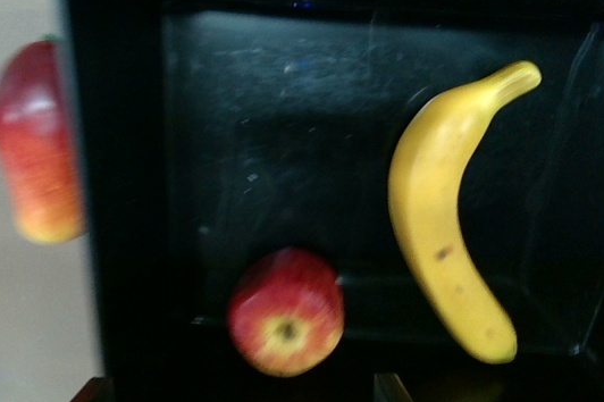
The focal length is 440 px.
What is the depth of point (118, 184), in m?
0.223
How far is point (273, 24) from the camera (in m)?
0.251
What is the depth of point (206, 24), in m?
0.253
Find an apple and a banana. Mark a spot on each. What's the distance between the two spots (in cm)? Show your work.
Apple: pixel (285, 318), depth ≈ 25.0 cm
Banana: pixel (438, 142), depth ≈ 23.7 cm
Difference in the image plane ≈ 12.8 cm
Depth difference = 25.0 - 23.7 = 1.3 cm
Straight-line distance = √(difference in the image plane² + depth difference²) = √(12.8² + 1.3²) = 12.9 cm
